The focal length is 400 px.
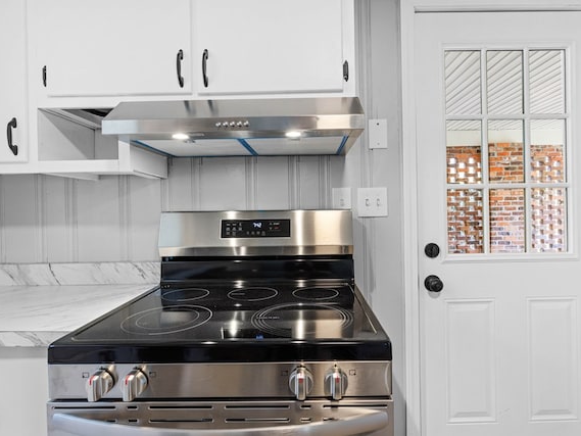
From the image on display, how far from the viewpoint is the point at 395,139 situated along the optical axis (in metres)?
1.69

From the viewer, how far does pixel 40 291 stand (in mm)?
1624

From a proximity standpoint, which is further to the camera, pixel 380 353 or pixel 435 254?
pixel 435 254

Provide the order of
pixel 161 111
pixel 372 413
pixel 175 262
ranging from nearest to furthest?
pixel 372 413
pixel 161 111
pixel 175 262

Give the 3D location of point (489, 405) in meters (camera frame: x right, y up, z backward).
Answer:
(0.85, -0.80, -1.69)

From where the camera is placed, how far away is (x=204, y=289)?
155 centimetres

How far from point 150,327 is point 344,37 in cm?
108

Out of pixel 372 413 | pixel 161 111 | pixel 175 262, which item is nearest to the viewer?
pixel 372 413

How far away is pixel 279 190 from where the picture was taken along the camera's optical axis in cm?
174

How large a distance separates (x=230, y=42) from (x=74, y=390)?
3.67ft

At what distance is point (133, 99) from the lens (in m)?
1.38

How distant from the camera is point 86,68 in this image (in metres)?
1.38

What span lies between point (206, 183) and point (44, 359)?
34.8 inches

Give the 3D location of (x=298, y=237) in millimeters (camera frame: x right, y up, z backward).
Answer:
(33, -76, -1578)

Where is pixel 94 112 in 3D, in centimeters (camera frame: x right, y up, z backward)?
(-75, 40, -156)

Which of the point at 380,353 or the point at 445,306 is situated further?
the point at 445,306

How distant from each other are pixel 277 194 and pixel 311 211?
0.76ft

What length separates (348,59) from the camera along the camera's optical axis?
52.6 inches

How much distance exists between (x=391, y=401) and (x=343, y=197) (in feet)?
3.05

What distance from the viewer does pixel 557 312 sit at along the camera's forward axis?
170 cm

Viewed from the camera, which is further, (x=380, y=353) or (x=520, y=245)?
(x=520, y=245)

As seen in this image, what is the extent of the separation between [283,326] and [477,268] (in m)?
1.03

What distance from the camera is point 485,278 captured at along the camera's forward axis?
170 cm
